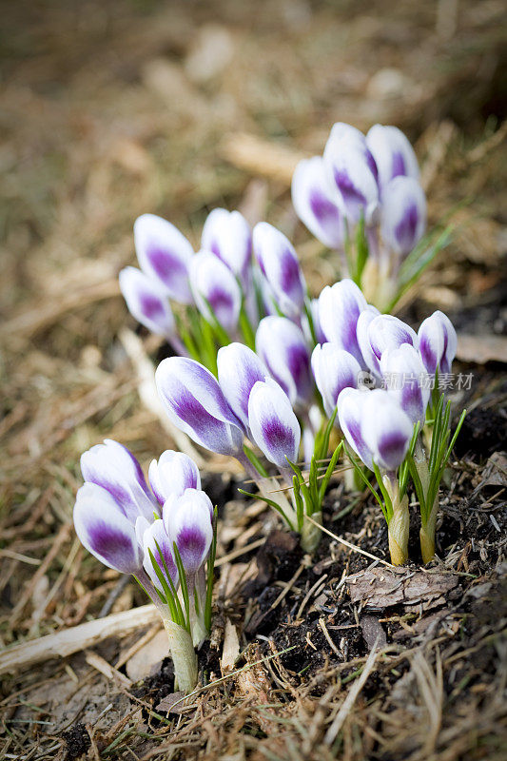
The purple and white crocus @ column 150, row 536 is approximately 4.1 cm in width.
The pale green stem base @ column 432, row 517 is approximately 0.6 cm in width.
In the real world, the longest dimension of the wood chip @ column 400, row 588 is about 3.6 cm.
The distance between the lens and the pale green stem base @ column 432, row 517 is 31.7 cm.
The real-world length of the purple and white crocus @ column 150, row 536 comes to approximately 8.7 cm.
